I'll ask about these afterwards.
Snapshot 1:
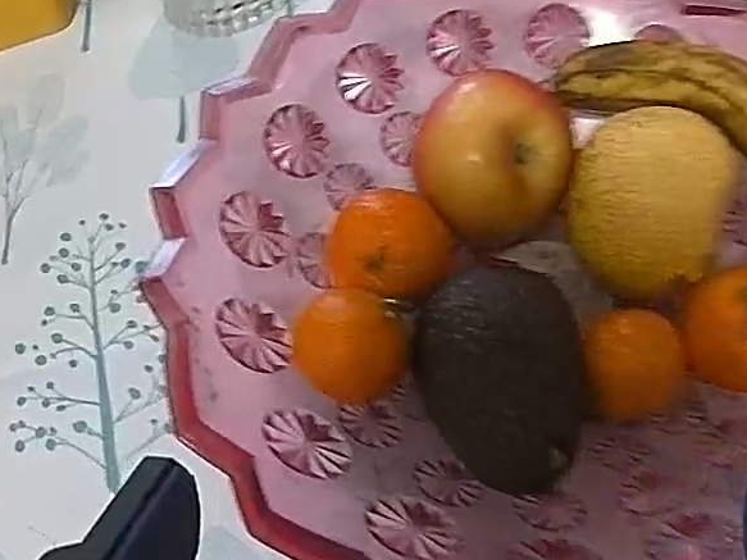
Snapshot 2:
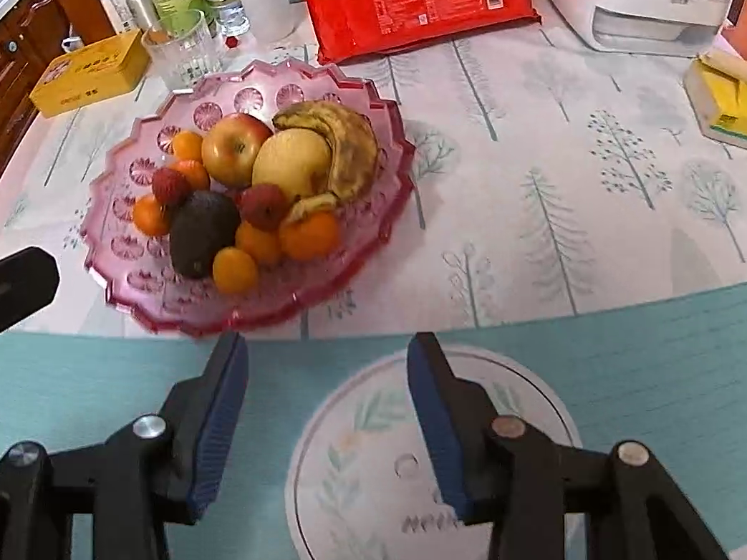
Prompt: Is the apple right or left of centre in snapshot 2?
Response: left

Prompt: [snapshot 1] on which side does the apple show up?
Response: right

